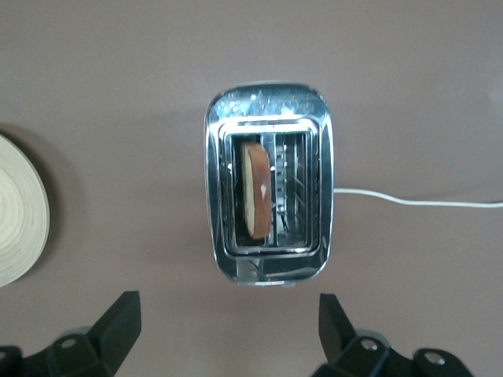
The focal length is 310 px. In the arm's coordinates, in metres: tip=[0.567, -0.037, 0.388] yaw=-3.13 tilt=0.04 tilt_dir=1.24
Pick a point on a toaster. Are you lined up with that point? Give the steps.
Toaster: at (271, 263)
Where the gripper would land: (244, 214)
Offset right in the picture ≈ 0.031 m
Offset up in the picture ≈ -0.066 m
Picture right, in the arm's axes = (cos(yaw), sin(yaw)) = (cos(-3.13), sin(-3.13)) = (-1.000, -0.012)
Picture up, in the arm's axes = (-sin(yaw), cos(yaw)) = (0.012, -1.000)
Move = offset right × picture right + offset up × picture up = 0.031 × (-1.000, -0.012) + (-0.066) × (0.012, -1.000) = (-0.032, 0.066) m
Target = tip + move = (0.567, -0.037) + (-0.032, 0.066) = (0.535, 0.029) m
Length of the move = √((-0.032)² + 0.066²) = 0.073 m
Lined up (within 0.02 m)? 0.073 ≥ 0.02, so no
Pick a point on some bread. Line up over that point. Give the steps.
Bread: at (256, 201)
Where the gripper would land: (244, 214)
Offset right in the picture ≈ 0.014 m
Offset up in the picture ≈ 0.024 m
Picture right, in the arm's axes = (cos(yaw), sin(yaw)) = (cos(-3.13), sin(-3.13)) = (-1.000, -0.012)
Picture up, in the arm's axes = (-sin(yaw), cos(yaw)) = (0.012, -1.000)
Move = offset right × picture right + offset up × picture up = 0.014 × (-1.000, -0.012) + 0.024 × (0.012, -1.000) = (-0.014, -0.024) m
Target = tip + move = (0.567, -0.037) + (-0.014, -0.024) = (0.553, -0.061) m
Length of the move = √((-0.014)² + (-0.024)²) = 0.028 m
Lined up before the move (within 0.02 m)? 0.028 ≥ 0.02, so no
